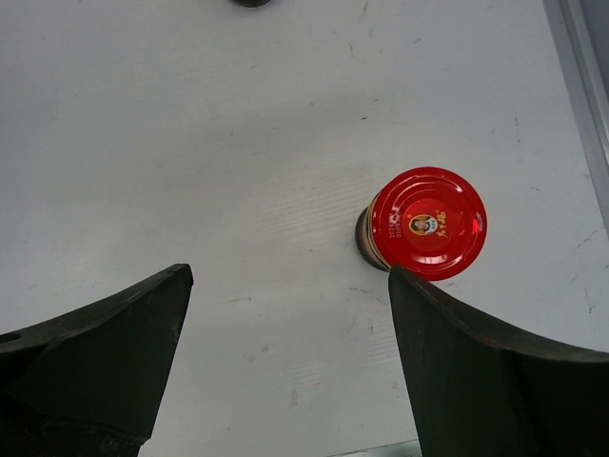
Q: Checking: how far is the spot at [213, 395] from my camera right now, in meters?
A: about 0.346m
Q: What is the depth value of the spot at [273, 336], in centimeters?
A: about 34.6cm
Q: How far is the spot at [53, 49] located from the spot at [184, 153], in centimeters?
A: about 17.6cm
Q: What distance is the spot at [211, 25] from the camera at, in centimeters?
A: about 36.7cm
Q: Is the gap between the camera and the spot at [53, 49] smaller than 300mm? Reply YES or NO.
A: NO
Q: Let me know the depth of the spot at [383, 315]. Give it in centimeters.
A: about 34.2cm
